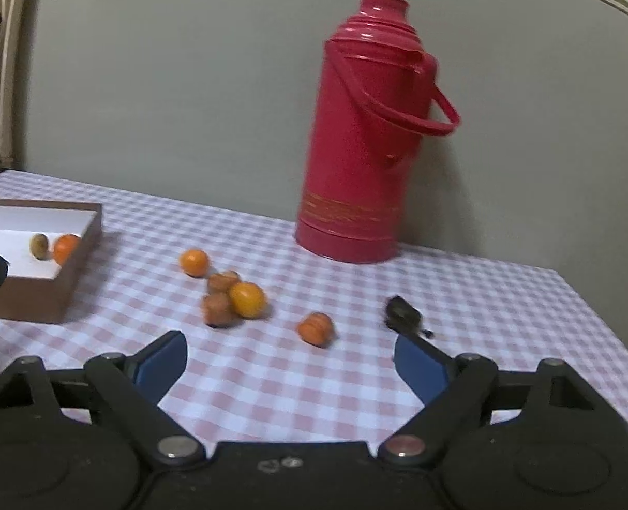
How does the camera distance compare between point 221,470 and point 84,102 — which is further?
point 84,102

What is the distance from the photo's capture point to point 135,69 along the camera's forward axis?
2.003 ft

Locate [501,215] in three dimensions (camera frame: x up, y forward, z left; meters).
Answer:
(0.067, 0.616, -0.328)

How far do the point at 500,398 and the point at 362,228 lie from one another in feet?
1.393

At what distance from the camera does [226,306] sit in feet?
1.075

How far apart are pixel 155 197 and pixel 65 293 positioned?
37.4 cm

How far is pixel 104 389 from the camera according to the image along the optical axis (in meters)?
0.071

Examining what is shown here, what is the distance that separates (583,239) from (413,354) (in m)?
0.682

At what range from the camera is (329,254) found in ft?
1.698

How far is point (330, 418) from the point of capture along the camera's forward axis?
0.847 feet

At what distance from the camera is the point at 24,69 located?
2.062 feet

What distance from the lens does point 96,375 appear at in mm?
77

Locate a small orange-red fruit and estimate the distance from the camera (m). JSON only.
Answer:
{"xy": [316, 329], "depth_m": 0.327}

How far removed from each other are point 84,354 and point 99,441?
25.7 centimetres

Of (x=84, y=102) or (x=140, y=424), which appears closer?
(x=140, y=424)

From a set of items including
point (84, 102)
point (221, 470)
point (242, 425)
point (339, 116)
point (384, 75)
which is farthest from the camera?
point (84, 102)

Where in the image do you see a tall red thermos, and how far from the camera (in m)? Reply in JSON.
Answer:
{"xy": [364, 132], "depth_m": 0.455}

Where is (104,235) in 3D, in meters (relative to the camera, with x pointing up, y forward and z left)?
(0.025, 0.464, 0.280)

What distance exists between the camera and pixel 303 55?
571 millimetres
